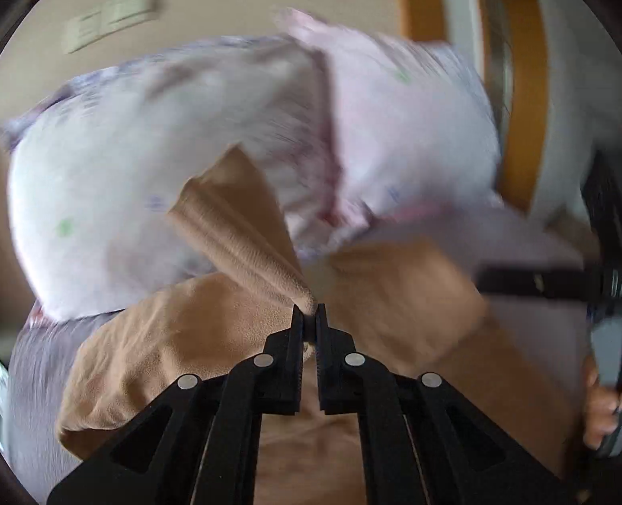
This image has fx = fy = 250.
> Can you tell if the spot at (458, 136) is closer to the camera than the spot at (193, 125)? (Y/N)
N
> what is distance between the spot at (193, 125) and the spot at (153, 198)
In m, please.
About 0.100 meters
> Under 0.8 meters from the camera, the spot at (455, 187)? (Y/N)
Y
